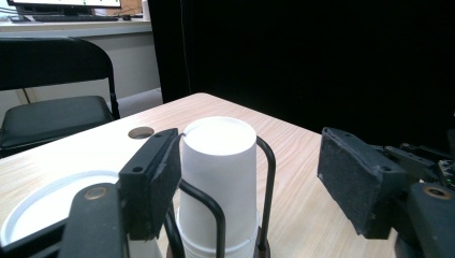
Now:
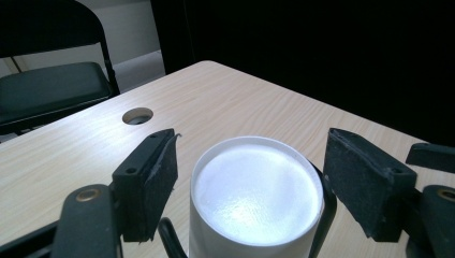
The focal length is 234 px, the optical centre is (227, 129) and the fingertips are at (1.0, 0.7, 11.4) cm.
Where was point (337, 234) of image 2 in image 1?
[298, 217]
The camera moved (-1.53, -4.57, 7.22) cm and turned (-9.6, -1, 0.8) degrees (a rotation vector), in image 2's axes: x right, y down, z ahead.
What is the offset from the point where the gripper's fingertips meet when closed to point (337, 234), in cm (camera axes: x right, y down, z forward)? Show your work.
Match in image 1: (298, 217)
Lens distortion: small
With the camera's turn undone = (298, 217) rotated by (9.6, 1, -0.8) degrees = (300, 174)
Parallax in y = 174 - 234 = -60 px
Pixels from centre = 174 - 129 = 45 px
Depth = (focal length * move down - pixels from centre * move ahead) / parallax = (234 * (-4.57) - 45 * 7.22) / (-60) = (-1069.38 - 324.9) / (-60) = -1394.28 / (-60) = 23.2 cm
Right of the camera ≈ 11.0 cm
Down from the camera ≈ 10.6 cm
Offset = (right, down, depth) - fingertips = (11.0, 10.6, 23.2) - (1.0, 0.7, 11.4) = (10.0, 9.9, 11.8) cm
Between the fingers? no
